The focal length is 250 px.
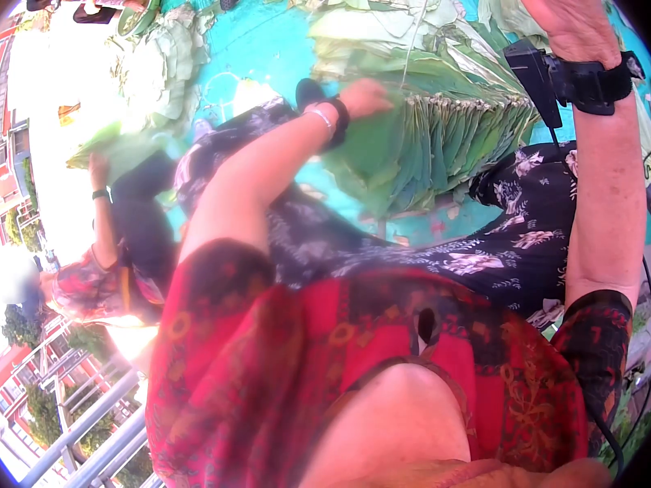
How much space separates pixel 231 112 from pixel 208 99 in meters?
0.154

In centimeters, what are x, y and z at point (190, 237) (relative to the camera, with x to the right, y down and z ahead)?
(-14.4, -0.7, 24.1)

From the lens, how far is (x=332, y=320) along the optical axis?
8.17 inches

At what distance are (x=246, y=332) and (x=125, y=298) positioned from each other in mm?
856

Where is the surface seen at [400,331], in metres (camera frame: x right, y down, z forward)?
(0.064, 0.074, 0.197)

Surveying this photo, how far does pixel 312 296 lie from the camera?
23.8 centimetres

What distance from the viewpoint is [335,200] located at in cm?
78.1

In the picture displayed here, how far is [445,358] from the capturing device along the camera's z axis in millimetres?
173

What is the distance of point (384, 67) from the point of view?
495mm

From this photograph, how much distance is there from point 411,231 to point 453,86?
0.446 m

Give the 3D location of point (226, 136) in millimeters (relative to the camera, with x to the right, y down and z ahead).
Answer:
(-154, -168, 344)

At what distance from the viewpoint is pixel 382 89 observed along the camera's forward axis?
0.407 m

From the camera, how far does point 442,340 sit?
0.186 meters

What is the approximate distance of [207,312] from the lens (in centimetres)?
17.1

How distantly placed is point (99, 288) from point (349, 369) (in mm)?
844

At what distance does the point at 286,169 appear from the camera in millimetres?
312
